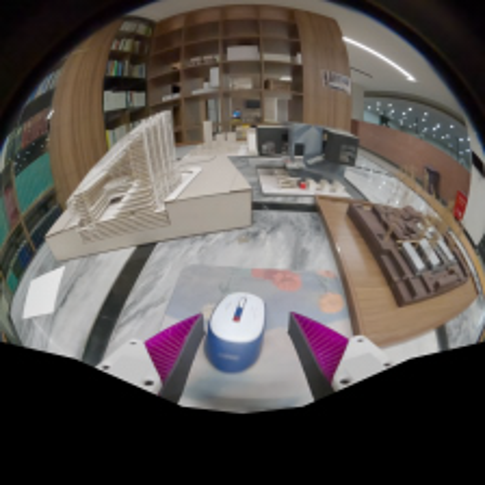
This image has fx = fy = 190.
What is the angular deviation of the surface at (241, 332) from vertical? 80 degrees.
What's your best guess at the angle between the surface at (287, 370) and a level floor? 1 degree.
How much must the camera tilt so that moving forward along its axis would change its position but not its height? 38 degrees.
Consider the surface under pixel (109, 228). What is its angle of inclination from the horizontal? 90 degrees.
